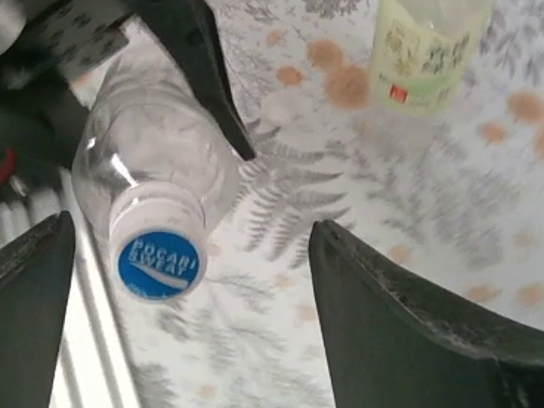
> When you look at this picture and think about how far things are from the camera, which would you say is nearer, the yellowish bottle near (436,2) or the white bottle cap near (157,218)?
the white bottle cap
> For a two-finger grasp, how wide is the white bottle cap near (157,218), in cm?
2.9 cm
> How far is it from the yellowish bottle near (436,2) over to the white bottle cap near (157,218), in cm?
23.4 cm
